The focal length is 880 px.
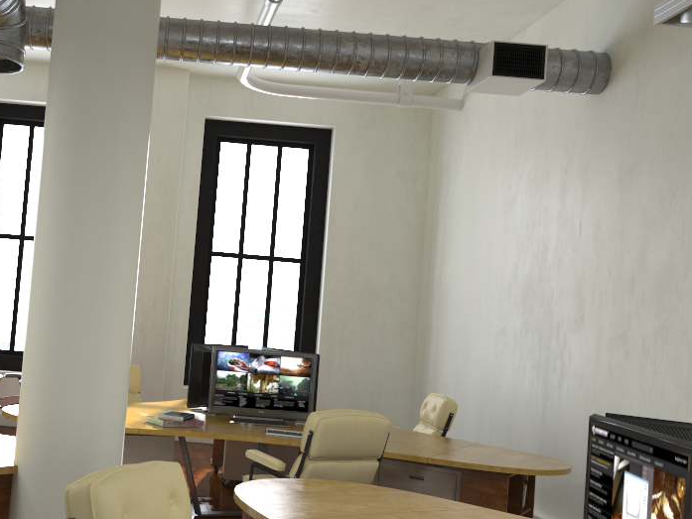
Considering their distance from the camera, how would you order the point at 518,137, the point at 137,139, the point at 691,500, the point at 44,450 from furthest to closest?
1. the point at 518,137
2. the point at 137,139
3. the point at 44,450
4. the point at 691,500

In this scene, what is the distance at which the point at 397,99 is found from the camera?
10.1 m

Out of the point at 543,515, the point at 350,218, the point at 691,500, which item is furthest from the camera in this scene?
the point at 350,218

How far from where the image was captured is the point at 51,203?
154 inches

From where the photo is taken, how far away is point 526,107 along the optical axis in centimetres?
869

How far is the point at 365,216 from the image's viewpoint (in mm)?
11072

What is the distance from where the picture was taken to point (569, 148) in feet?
25.6

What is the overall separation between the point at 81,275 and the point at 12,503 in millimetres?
1128

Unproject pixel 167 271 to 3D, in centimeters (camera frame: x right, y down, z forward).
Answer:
(-207, 14, 1024)

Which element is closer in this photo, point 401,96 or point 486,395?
point 486,395

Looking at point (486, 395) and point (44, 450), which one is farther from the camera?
point (486, 395)

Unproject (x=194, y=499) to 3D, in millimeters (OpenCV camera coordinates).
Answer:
(-1124, 1815, 6564)

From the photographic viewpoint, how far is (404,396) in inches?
435

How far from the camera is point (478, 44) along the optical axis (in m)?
7.13

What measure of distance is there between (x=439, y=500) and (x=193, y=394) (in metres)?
2.94

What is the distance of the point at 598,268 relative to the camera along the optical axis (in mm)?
7194

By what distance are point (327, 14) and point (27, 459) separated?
19.1 ft

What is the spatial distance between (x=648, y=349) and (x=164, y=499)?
4.48 metres

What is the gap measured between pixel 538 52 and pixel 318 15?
94.1 inches

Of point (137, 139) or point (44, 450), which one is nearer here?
point (44, 450)

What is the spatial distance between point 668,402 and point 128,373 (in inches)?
145

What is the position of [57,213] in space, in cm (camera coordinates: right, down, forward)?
(-131, -21, 389)

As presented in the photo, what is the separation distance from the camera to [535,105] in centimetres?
850
